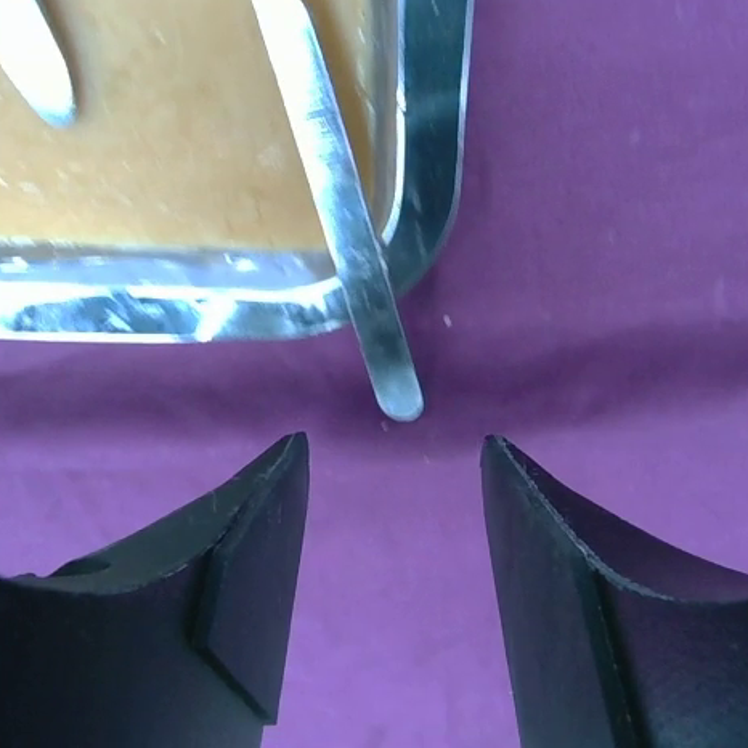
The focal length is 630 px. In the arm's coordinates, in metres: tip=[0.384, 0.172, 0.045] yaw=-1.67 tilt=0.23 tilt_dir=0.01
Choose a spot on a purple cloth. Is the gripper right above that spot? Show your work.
Purple cloth: pixel (660, 302)
Where the gripper would land: (396, 389)
Error right in the picture ≈ 0.066 m
Error up in the picture ≈ 0.024 m
Picture right, in the arm's axes = (cos(yaw), sin(yaw)) = (cos(-1.67), sin(-1.67)) = (-0.099, -0.995)
Picture up, in the arm's axes = (-sin(yaw), cos(yaw)) = (0.995, -0.099)
Move = error right × picture right + error up × picture up = 0.066 × (-0.099, -0.995) + 0.024 × (0.995, -0.099) = (0.017, -0.068) m
Target = tip + move = (0.384, 0.172) + (0.017, -0.068) = (0.401, 0.104) m
Length of the move = √(0.017² + (-0.068)²) = 0.070 m
Lined up (within 0.02 m)? 0.070 ≥ 0.02, so no
